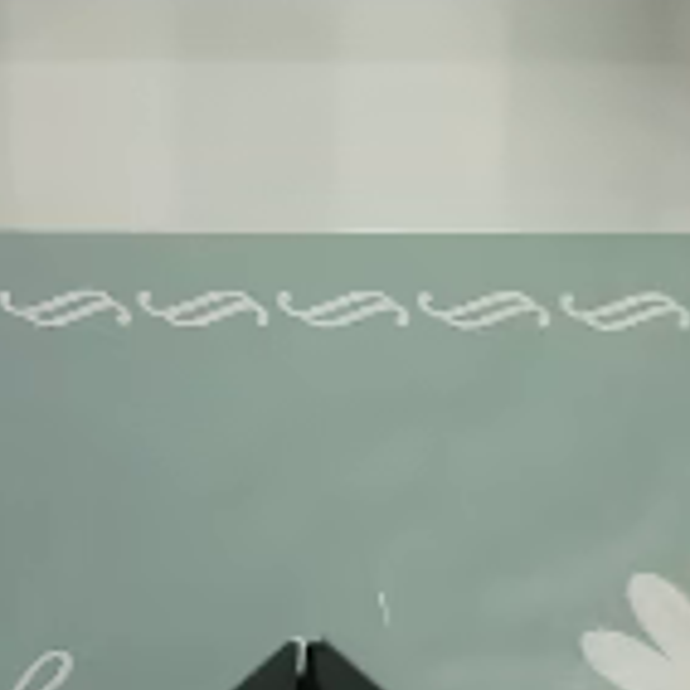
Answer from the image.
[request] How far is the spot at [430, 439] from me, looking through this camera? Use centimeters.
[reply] Roughly 29.8 centimeters from the viewpoint.
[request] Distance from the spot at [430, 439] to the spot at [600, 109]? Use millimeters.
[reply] Somewhere around 93 millimeters.
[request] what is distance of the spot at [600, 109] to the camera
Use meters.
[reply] 0.287 meters or so.
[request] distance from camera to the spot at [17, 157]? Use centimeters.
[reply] Roughly 28.4 centimeters.
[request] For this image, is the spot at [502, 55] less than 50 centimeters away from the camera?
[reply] yes
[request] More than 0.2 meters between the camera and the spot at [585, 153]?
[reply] yes
